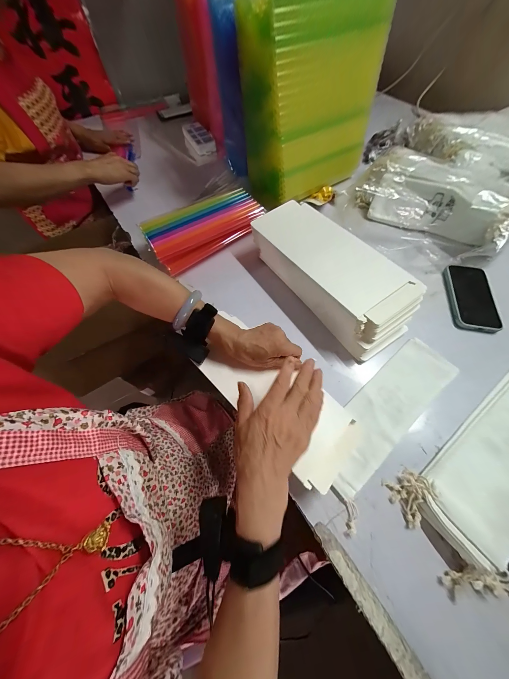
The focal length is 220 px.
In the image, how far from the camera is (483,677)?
238 millimetres

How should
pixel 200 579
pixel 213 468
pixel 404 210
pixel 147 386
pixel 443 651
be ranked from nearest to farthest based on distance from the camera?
pixel 443 651 → pixel 200 579 → pixel 213 468 → pixel 404 210 → pixel 147 386

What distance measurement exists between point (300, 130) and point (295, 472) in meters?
0.671

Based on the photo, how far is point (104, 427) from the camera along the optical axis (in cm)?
23.0

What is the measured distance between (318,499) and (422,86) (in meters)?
1.390

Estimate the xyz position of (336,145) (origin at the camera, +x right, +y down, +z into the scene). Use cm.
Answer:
(20.4, -48.1, 55.6)

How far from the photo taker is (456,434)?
0.345m

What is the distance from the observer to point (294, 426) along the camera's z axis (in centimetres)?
25.2

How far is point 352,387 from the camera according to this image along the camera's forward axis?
387mm

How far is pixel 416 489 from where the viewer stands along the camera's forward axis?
0.304 meters

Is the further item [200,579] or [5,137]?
[5,137]

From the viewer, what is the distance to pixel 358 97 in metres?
0.503

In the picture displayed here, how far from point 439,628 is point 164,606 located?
326 mm

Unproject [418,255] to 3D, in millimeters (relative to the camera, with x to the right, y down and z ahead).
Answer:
(378, -193, 517)

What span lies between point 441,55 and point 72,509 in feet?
4.862

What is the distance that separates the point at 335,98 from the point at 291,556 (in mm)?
926

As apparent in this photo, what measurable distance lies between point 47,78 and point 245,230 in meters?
1.038

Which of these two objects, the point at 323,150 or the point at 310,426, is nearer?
the point at 310,426

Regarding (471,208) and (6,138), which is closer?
(471,208)

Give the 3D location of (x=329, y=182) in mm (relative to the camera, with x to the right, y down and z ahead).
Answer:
(212, -443, 634)

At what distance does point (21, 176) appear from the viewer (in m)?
0.483

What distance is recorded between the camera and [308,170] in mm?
566

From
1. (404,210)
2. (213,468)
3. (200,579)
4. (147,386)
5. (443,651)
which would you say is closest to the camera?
(443,651)
